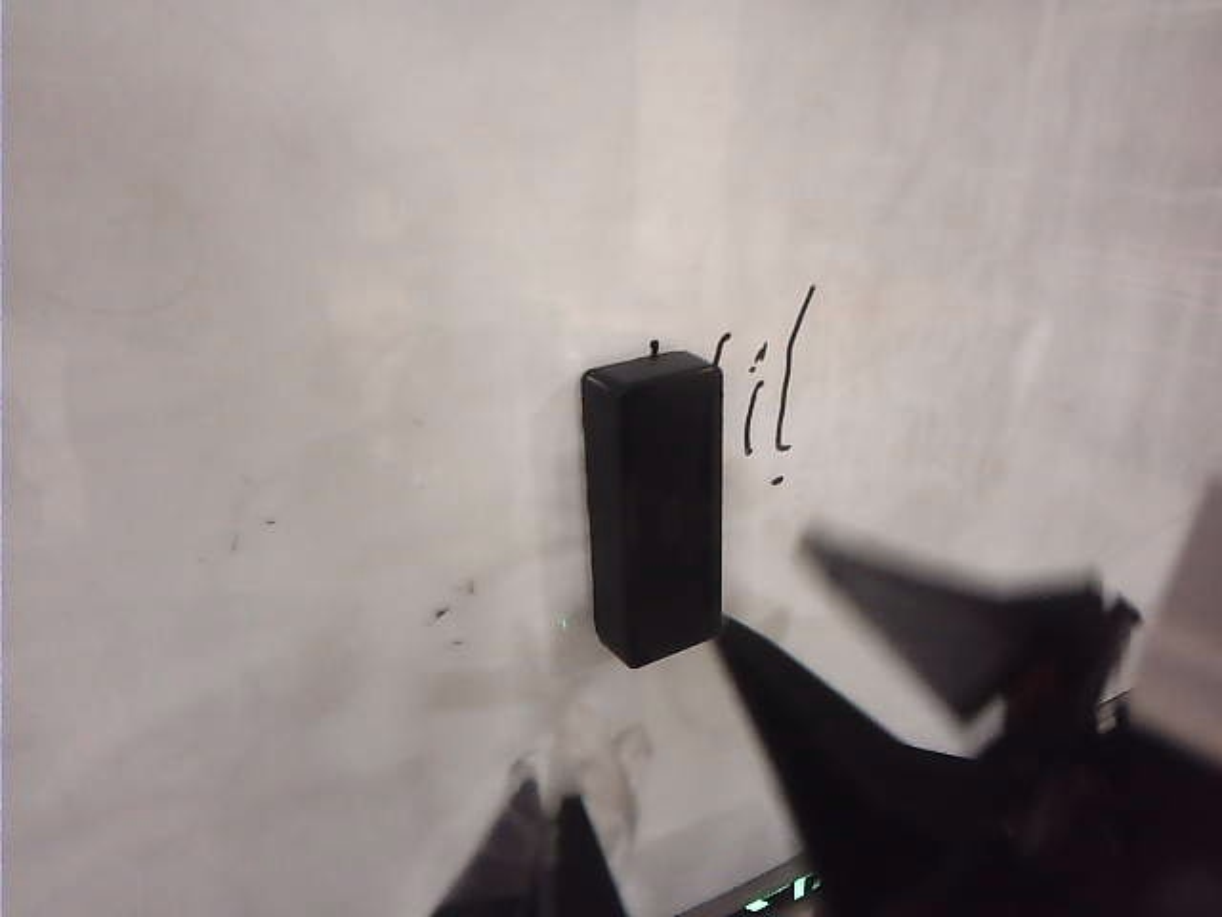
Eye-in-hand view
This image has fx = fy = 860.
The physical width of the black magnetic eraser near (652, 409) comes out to 5 centimeters.
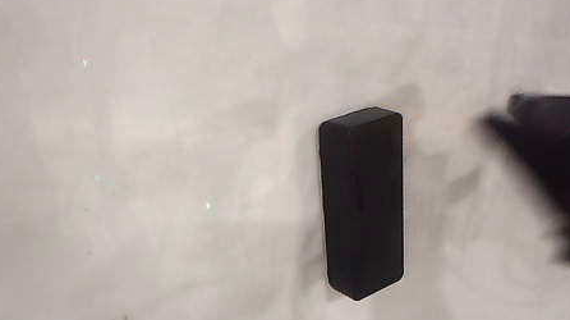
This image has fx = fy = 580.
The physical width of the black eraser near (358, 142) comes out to 5 centimeters.
